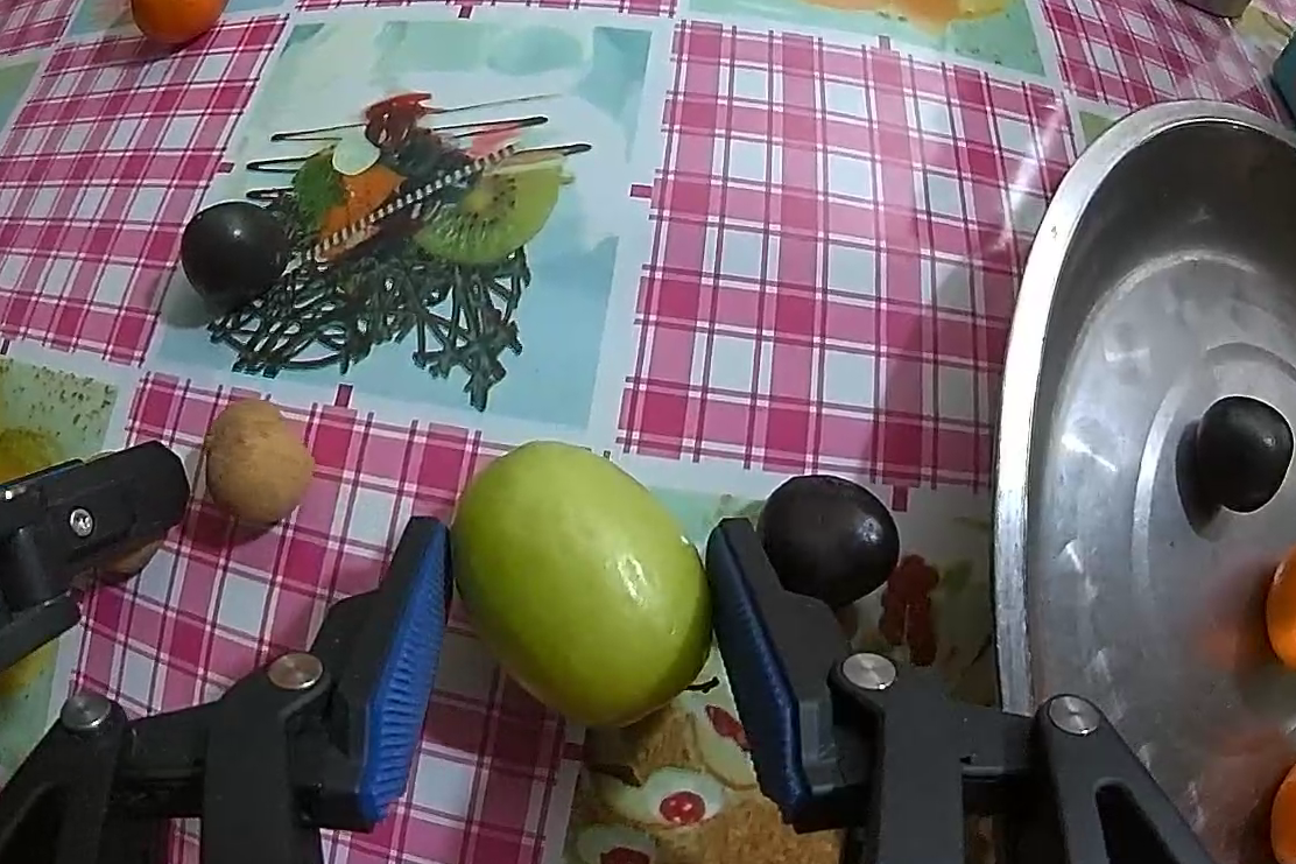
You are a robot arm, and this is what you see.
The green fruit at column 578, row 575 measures 0.037 m across.
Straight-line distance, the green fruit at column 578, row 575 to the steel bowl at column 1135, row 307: 0.158 m.
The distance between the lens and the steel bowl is 0.144 m.
